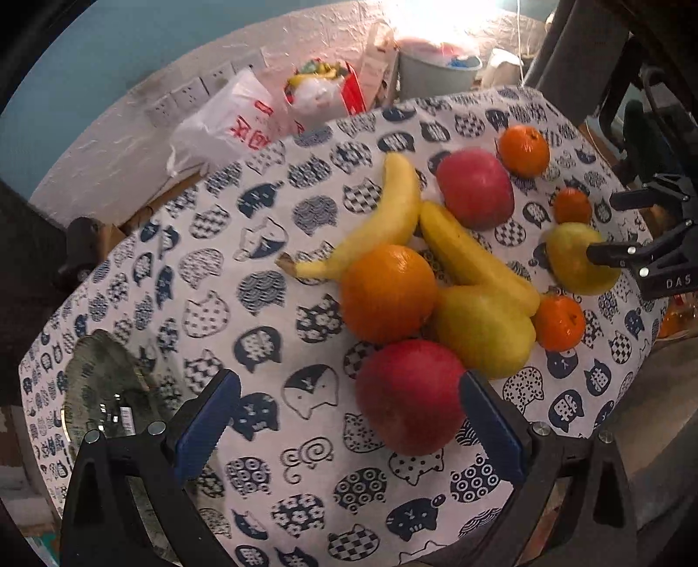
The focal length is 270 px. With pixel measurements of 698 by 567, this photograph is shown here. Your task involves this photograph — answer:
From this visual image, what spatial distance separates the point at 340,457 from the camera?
0.171 m

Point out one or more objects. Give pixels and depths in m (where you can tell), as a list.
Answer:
- greenish pear (571, 261): 0.172 m
- cat-print tablecloth (226, 270): 0.211 m
- orange (523, 150): 0.208 m
- green glass plate (104, 392)
- yellow pear (484, 331): 0.146 m
- red apple (410, 396): 0.129 m

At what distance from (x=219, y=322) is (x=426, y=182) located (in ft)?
0.761

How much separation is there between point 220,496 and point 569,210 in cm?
43.8

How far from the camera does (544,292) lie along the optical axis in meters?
0.207

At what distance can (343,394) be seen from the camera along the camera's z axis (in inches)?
7.46

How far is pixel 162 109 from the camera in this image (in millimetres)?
448

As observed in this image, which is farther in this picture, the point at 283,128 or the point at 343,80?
the point at 283,128

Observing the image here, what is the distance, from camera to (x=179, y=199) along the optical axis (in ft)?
0.755

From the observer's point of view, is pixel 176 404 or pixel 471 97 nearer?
pixel 176 404

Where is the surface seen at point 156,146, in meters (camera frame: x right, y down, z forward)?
(-0.550, -0.427, 0.535)

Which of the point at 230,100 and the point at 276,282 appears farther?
the point at 230,100

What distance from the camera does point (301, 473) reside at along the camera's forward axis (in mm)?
163

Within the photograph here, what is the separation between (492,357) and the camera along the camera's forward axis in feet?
0.470

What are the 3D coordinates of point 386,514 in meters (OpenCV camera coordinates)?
(0.030, 0.166, 0.150)

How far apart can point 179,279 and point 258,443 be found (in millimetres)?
153

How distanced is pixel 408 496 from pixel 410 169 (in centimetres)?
27.3

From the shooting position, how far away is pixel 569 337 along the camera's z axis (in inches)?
6.06
